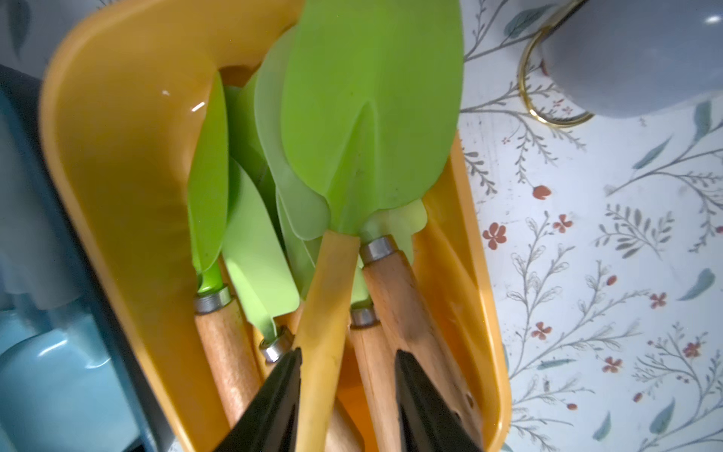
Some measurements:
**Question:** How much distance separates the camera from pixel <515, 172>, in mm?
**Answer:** 168 mm.

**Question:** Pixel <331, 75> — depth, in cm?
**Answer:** 9 cm.

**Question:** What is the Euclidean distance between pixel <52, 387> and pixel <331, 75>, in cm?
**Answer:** 22 cm.

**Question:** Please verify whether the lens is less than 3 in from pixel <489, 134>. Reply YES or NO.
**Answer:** NO.

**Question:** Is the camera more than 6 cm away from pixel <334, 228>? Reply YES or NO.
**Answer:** YES.

